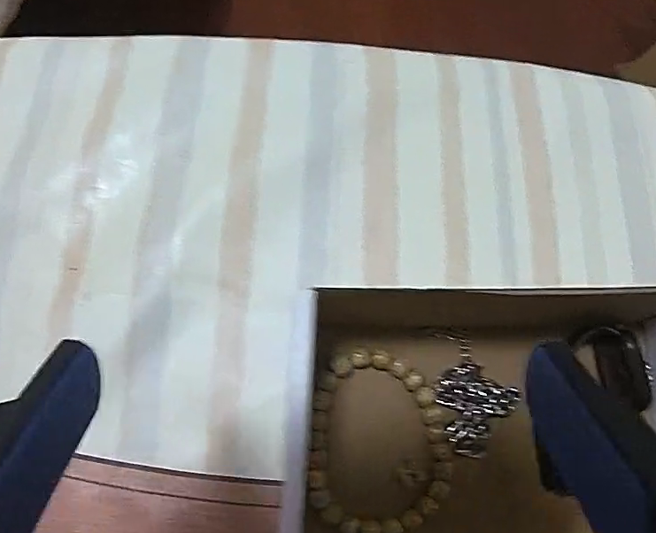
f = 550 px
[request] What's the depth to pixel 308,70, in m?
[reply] Roughly 0.274 m.
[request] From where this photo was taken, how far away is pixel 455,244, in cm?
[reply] About 25.4 cm.
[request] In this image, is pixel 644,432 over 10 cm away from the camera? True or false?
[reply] false
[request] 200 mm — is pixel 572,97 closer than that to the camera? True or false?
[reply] false
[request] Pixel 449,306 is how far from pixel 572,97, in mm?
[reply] Roughly 166 mm in a straight line.
